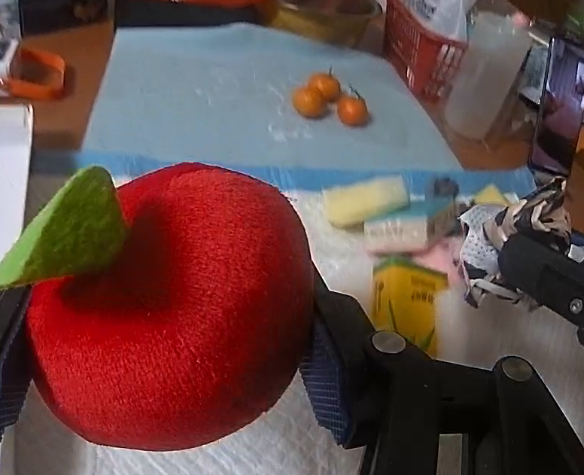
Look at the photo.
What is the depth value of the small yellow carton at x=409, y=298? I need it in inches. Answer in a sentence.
The small yellow carton at x=409, y=298 has a depth from the camera of 11 inches.

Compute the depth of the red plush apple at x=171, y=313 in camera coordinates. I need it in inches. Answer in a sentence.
The red plush apple at x=171, y=313 is at a depth of 3 inches.

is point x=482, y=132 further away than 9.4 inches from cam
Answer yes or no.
Yes.

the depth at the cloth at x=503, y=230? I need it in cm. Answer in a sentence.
The camera is separated from the cloth at x=503, y=230 by 17 centimeters.

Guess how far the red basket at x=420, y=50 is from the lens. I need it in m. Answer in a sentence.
From where the picture was taken, the red basket at x=420, y=50 is about 0.55 meters away.

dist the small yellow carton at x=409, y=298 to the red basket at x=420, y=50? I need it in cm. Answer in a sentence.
The actual distance between the small yellow carton at x=409, y=298 and the red basket at x=420, y=50 is close to 39 centimeters.

